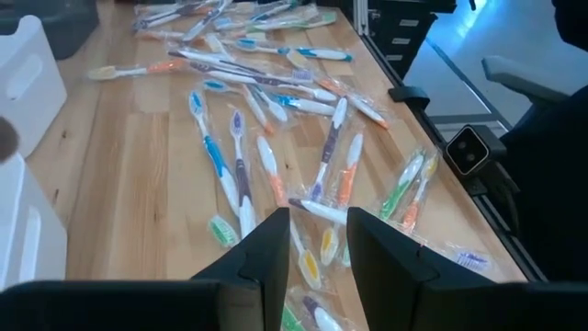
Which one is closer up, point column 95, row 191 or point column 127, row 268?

point column 127, row 268

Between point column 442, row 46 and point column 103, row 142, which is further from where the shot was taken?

point column 442, row 46

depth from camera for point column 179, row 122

33.8 cm

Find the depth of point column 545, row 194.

34.0 cm

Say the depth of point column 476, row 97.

199.8 cm

